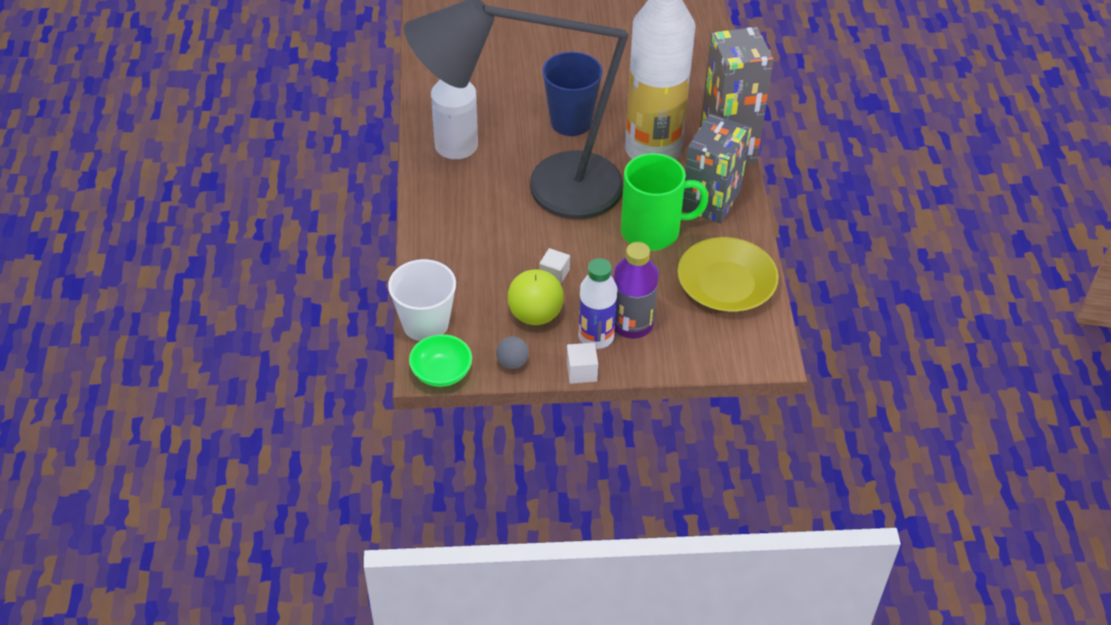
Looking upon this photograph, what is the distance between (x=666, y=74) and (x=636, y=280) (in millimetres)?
345

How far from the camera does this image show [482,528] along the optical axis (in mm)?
2825

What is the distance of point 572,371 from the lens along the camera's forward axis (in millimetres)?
1870

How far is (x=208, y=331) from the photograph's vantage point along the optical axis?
124.03 inches

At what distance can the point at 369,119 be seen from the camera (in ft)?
11.858

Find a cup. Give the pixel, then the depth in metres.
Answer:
(423, 293), 1.953 metres

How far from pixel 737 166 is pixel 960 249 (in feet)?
4.803

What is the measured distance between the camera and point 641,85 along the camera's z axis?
80.96 inches

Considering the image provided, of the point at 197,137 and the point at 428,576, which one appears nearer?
the point at 428,576

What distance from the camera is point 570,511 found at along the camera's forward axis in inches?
112.38

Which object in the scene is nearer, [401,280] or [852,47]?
[401,280]

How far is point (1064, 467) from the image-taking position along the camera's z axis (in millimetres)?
2938

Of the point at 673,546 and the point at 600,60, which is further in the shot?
the point at 600,60

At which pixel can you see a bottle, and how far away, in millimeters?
(455, 120), 2110 millimeters

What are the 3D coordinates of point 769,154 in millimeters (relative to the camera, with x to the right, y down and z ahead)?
(531, -393, 3547)

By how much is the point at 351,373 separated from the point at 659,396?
130.7 cm

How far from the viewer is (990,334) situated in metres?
3.171

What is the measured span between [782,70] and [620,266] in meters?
2.039

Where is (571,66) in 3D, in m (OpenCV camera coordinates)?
(0.025, -0.378, 2.192)
